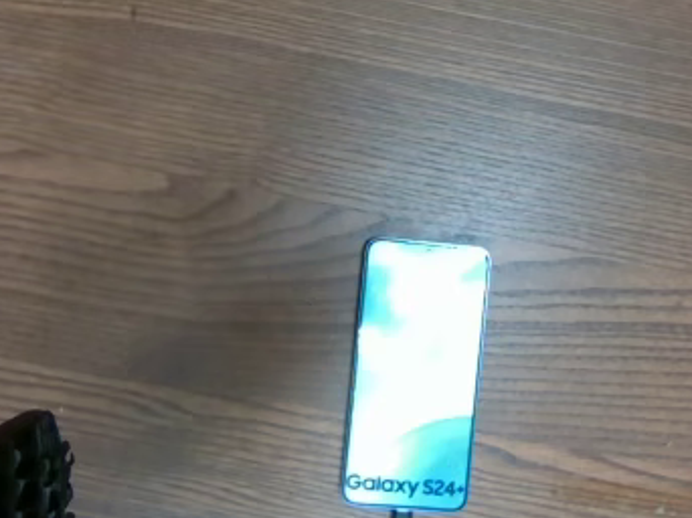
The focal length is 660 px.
> What is the maximum extent of the phone at (423,286)?
157 mm.
> open gripper how much for the phone at (423,286)?
75 mm.
> Let me know the depth of the phone at (423,286).
392 mm.
